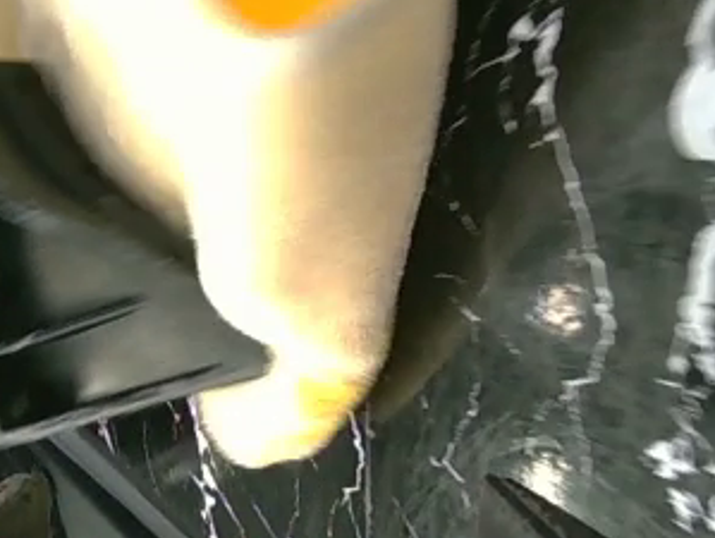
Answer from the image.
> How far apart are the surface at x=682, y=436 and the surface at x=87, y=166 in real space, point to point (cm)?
16
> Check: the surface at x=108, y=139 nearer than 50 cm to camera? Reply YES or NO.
YES
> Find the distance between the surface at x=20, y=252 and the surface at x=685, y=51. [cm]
15
